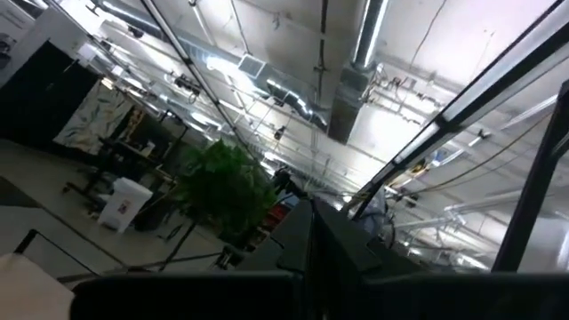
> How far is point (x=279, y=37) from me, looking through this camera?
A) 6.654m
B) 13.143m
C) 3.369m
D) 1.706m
C
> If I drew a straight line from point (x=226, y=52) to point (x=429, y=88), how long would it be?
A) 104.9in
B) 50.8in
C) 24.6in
A
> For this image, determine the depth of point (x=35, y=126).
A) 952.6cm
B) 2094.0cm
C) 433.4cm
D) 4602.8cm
C
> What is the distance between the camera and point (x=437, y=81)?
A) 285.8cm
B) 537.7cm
A
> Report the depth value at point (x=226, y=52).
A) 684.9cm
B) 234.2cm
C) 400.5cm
C
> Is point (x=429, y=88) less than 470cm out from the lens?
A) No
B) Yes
B
